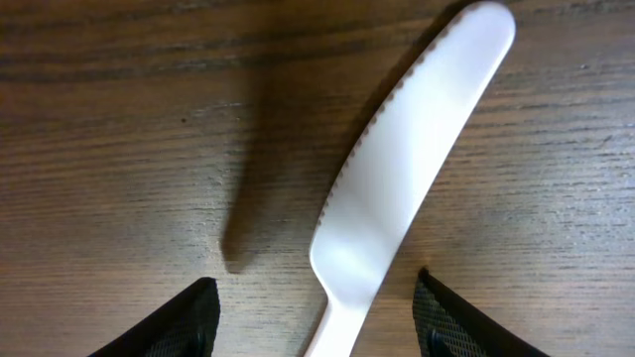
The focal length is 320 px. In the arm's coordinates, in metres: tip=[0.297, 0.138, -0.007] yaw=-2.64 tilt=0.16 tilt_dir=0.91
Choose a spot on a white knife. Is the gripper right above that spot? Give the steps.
White knife: pixel (404, 144)
Spot straight below the gripper: (316, 285)
Error right in the picture ≈ 0.019 m
Error up in the picture ≈ 0.048 m
Picture right, in the arm's axes = (cos(yaw), sin(yaw)) = (cos(-2.64), sin(-2.64)) = (-0.877, -0.481)
Picture up, in the arm's axes = (-sin(yaw), cos(yaw)) = (0.481, -0.877)
Move = error right * picture right + error up * picture up = 0.019 * (-0.877, -0.481) + 0.048 * (0.481, -0.877) = (0.006, -0.051) m
Goal = tip + move = (0.297, 0.138) + (0.006, -0.051) = (0.303, 0.087) m
Length of the move = sqrt(0.006^2 + (-0.051)^2) = 0.051 m
Lined up (within 0.02 m)? 0.051 >= 0.02, so no
